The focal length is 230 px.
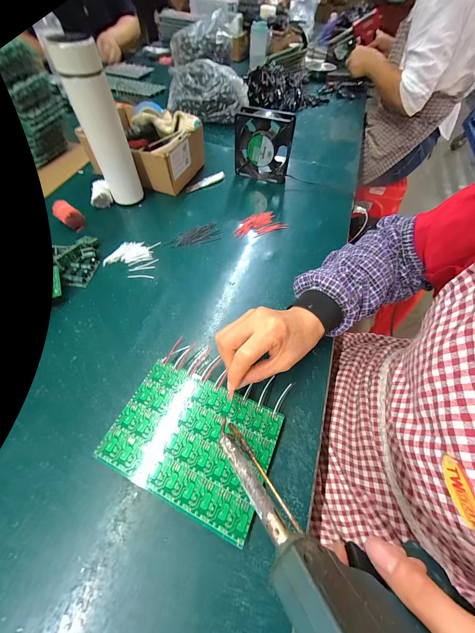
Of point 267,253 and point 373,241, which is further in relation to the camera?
point 267,253

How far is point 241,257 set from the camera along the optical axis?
0.411 metres

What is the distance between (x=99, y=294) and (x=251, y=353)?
27.9 cm

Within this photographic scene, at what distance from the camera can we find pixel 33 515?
8.66 inches

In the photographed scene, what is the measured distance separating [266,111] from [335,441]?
603 mm

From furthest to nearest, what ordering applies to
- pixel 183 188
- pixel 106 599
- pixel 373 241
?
pixel 183 188 → pixel 373 241 → pixel 106 599

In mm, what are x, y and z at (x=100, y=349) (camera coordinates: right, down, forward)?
(-187, 45, 317)

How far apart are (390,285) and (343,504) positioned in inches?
11.59

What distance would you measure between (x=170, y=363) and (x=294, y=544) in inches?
8.29

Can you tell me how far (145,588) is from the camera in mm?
196

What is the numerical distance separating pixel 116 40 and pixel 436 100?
1308mm

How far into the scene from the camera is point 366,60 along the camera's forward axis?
0.779 metres

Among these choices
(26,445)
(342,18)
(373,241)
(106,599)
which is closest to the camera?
(106,599)

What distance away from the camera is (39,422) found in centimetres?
26.4

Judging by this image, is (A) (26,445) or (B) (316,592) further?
(A) (26,445)

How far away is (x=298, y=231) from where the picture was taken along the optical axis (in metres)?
0.450

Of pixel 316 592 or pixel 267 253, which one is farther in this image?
pixel 267 253

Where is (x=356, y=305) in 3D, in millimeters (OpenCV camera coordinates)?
(147, -14, 286)

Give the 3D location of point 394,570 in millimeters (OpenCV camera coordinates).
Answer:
(97, 157, 143)

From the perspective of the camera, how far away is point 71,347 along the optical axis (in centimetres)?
31.6

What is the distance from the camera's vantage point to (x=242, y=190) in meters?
0.552

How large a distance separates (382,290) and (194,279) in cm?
27.6

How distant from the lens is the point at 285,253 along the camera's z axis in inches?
16.48
